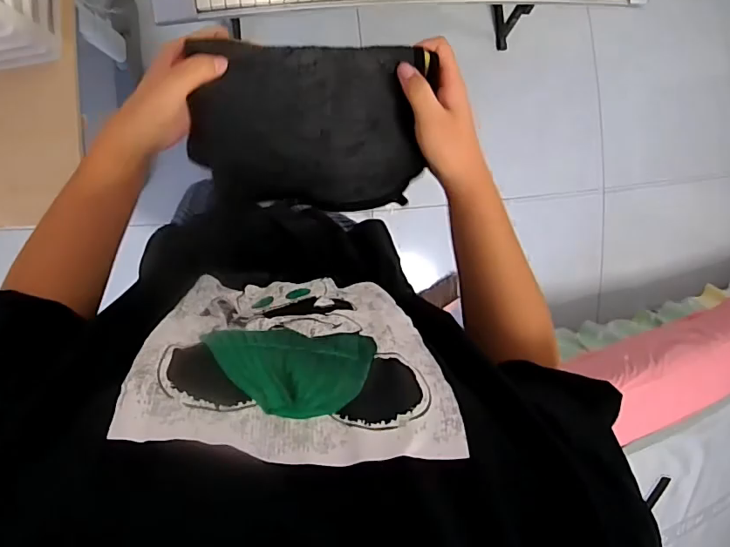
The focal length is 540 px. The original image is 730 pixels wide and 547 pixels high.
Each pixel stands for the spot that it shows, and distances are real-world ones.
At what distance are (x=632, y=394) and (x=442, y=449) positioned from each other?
1.22 meters

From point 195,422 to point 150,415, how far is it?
0.02 metres

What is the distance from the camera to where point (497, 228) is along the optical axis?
43.3cm

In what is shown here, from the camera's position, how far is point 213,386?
0.24 metres

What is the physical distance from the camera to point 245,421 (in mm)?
233

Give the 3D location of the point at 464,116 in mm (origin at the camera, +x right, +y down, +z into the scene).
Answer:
(82, -118, 406)

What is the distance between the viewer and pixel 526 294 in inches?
17.40

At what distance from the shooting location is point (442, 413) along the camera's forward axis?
26.0cm

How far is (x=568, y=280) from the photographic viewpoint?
1.73 meters

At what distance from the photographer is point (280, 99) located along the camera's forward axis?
1.281ft

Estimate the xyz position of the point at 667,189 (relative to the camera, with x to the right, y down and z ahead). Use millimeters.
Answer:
(1098, -221, 1678)

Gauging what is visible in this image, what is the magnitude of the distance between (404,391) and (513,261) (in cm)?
20.8

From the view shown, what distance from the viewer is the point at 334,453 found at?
0.775 ft

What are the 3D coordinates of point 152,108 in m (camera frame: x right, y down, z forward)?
(-0.150, -0.117, 0.346)

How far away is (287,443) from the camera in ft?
0.78
